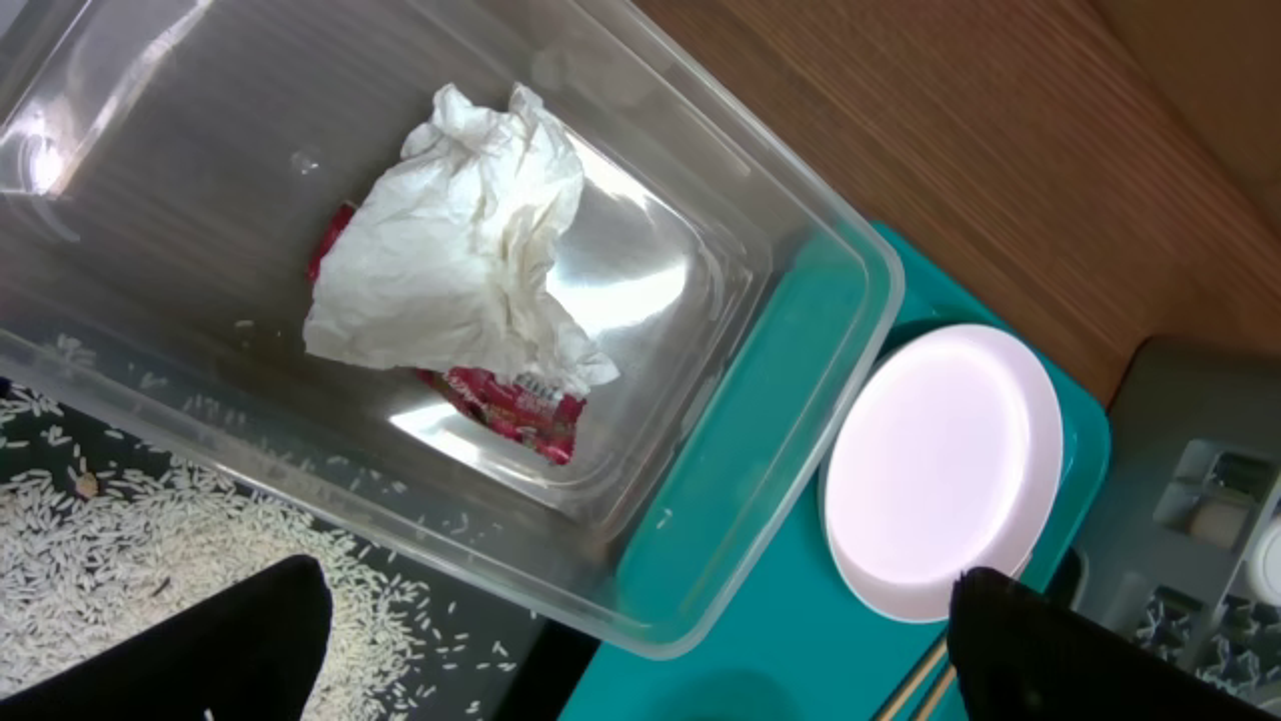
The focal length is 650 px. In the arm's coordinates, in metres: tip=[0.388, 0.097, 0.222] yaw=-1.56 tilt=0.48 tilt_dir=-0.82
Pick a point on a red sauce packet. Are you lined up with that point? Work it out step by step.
Red sauce packet: pixel (527, 411)
Spot straight below the gripper: (482, 385)
Gap right in the picture ≈ 0.019 m
Gap up in the picture ≈ -0.013 m
Picture right, in the arm's axes = (cos(yaw), sin(yaw)) = (cos(-1.56), sin(-1.56)) = (0.011, -1.000)
Picture up, in the arm's axes = (-sin(yaw), cos(yaw)) = (1.000, 0.011)
Move = gap right * picture right + gap up * picture up = 0.019 * (0.011, -1.000) + (-0.013) * (1.000, 0.011) = (-0.013, -0.019) m
Goal = tip + move = (0.388, 0.097) + (-0.013, -0.019) = (0.375, 0.078) m
Length of the move = sqrt((-0.013)^2 + (-0.019)^2) = 0.023 m
Lined up (within 0.02 m)? 0.023 >= 0.02, so no
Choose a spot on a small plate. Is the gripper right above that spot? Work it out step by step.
Small plate: pixel (945, 461)
Spot straight below the gripper: (482, 385)
Gap right in the picture ≈ 0.293 m
Gap up in the picture ≈ -0.073 m
Picture right, in the arm's axes = (cos(yaw), sin(yaw)) = (cos(-1.56), sin(-1.56)) = (0.011, -1.000)
Picture up, in the arm's axes = (-sin(yaw), cos(yaw)) = (1.000, 0.011)
Move = gap right * picture right + gap up * picture up = 0.293 * (0.011, -1.000) + (-0.073) * (1.000, 0.011) = (-0.070, -0.294) m
Goal = tip + move = (0.388, 0.097) + (-0.070, -0.294) = (0.318, -0.197) m
Length of the move = sqrt((-0.070)^2 + (-0.294)^2) = 0.302 m
Lined up (within 0.02 m)? 0.302 >= 0.02, so no
